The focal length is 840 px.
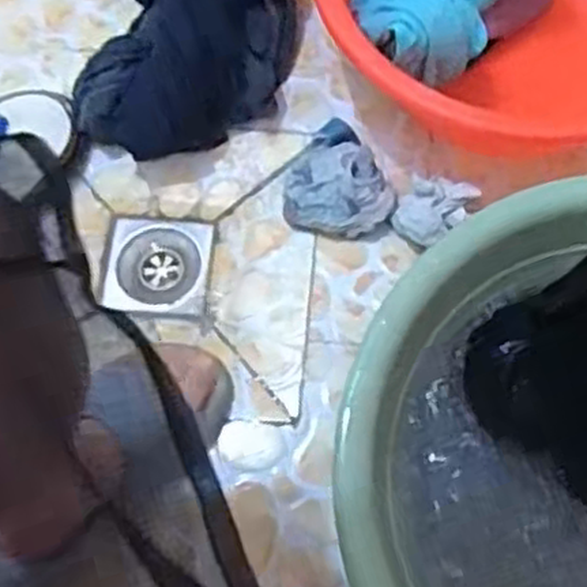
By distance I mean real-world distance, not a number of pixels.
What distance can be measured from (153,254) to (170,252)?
1.6 cm

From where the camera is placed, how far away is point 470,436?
649 mm

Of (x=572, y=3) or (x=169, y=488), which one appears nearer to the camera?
(x=169, y=488)

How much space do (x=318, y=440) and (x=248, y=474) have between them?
2.60 inches

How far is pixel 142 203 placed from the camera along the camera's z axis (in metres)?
0.829

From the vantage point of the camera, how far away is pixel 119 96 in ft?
2.532

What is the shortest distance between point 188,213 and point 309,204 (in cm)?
12.5

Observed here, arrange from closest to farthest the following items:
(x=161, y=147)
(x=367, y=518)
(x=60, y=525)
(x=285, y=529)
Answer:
(x=60, y=525), (x=367, y=518), (x=285, y=529), (x=161, y=147)

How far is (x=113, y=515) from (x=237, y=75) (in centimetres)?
48.8

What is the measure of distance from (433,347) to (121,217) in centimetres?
33.4

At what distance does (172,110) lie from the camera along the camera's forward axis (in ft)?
2.534

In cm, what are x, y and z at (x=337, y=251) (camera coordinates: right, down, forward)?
(4.3, -4.0, 79.8)

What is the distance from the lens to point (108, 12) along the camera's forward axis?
87.7 cm

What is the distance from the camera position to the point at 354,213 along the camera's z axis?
774 millimetres

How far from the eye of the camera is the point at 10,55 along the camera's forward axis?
0.872 meters

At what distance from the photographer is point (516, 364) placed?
2.068 feet

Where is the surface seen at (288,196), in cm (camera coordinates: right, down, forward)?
(-0.3, -8.9, 78.5)

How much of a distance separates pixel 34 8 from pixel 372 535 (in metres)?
0.631

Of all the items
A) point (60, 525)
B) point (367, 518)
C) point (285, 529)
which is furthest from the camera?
point (285, 529)

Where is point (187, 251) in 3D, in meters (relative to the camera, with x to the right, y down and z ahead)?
(-0.098, -0.040, 0.822)

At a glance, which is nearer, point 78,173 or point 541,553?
point 541,553

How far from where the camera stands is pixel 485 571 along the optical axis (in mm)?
612

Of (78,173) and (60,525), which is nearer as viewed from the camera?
(60,525)
